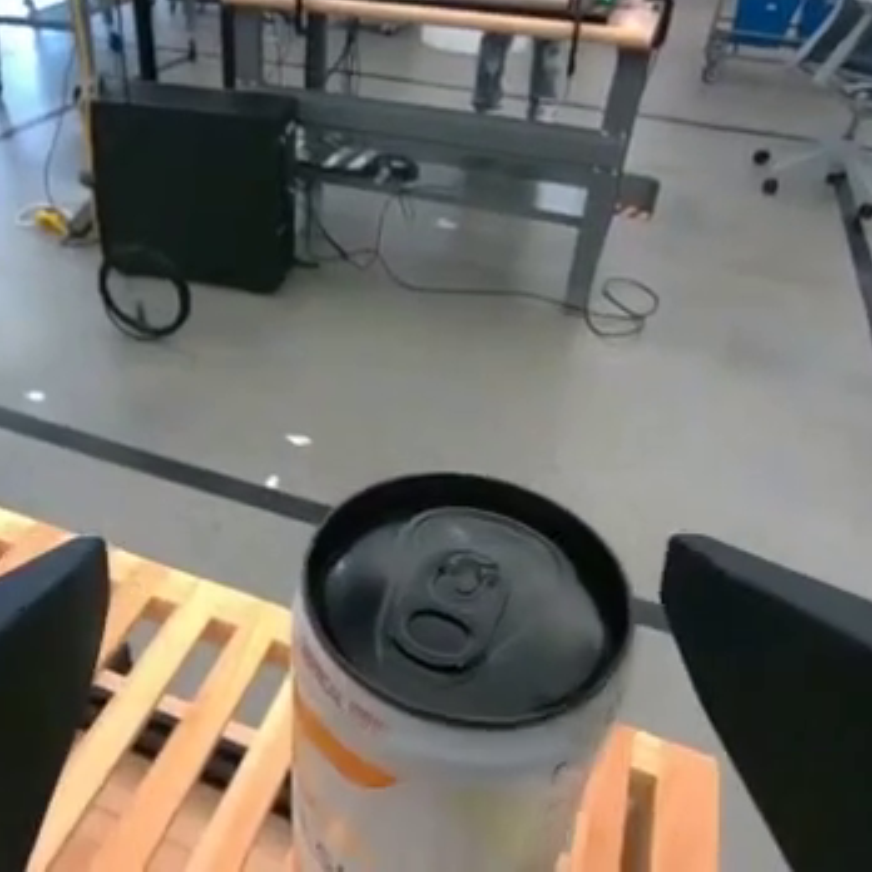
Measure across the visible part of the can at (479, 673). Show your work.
Actual size: about 5.3 cm
Edges: (293, 671), (621, 676)
Size in pixels = sqrt((621 - 293)^2 + (676 - 671)^2) = 328 px
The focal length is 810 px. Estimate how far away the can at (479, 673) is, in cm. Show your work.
Distance = focal length * actual size / size in pixels = 810 * 5.3 / 328 = 13.1 cm
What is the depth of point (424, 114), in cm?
250.3
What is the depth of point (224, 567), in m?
1.746
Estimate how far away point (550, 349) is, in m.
2.524
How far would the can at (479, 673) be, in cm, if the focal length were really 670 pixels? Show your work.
Distance = focal length * actual size / size in pixels = 670 * 5.3 / 328 = 10.8 cm
